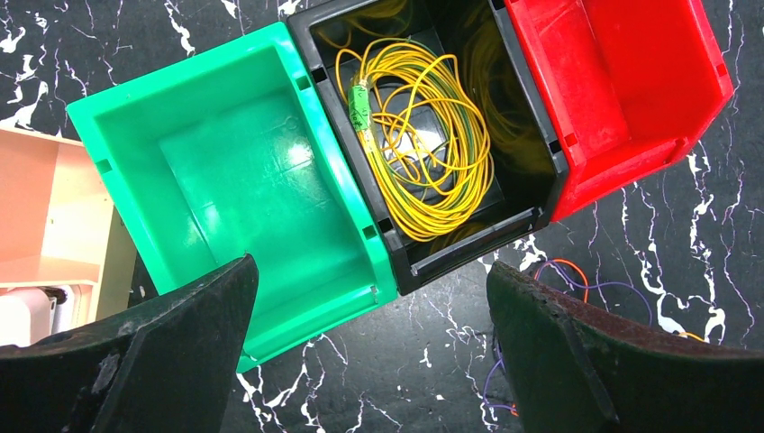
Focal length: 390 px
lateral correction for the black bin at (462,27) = right
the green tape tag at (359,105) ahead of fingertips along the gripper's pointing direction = 124 mm
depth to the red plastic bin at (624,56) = 286 mm
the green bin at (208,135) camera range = 275 mm
